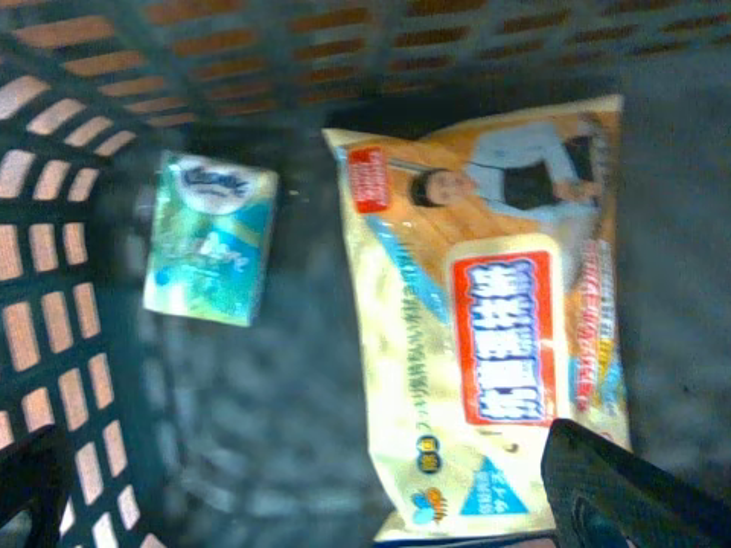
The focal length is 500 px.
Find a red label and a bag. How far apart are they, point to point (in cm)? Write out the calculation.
Red label: pixel (367, 162), depth ~ 21.5 cm
Bag: pixel (480, 203), depth ~ 21.3 cm
Gap in the image plane ~ 5.2 cm
Depth gap = 21.5 - 21.3 = 0.2 cm
Distance = sqrt(gap in the image plane**2 + depth gap**2) = sqrt(5.2**2 + 0.2**2) = 5.2 cm
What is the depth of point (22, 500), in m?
0.079
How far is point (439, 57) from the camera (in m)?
0.190
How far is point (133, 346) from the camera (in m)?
0.257
